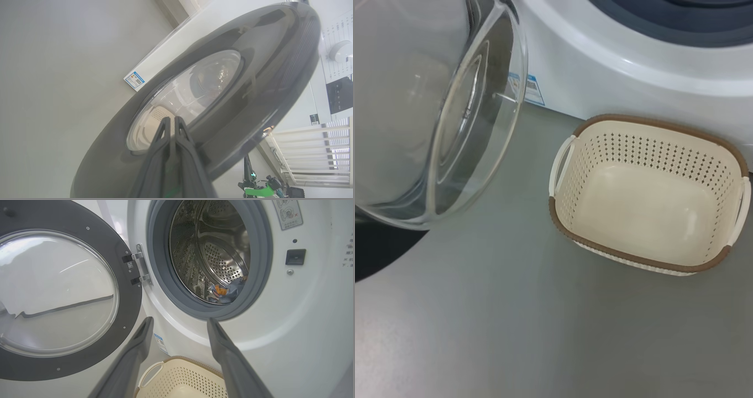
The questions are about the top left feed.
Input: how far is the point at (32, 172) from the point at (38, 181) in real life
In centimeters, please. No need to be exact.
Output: 3 centimeters.
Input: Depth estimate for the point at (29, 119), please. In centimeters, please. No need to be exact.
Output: 42 centimeters.
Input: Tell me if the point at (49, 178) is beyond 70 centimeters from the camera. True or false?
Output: False.
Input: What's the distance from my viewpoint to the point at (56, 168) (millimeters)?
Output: 448 millimeters.
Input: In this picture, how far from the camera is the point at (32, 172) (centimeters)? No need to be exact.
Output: 40 centimeters.
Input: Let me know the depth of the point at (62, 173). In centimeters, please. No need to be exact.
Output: 46 centimeters.
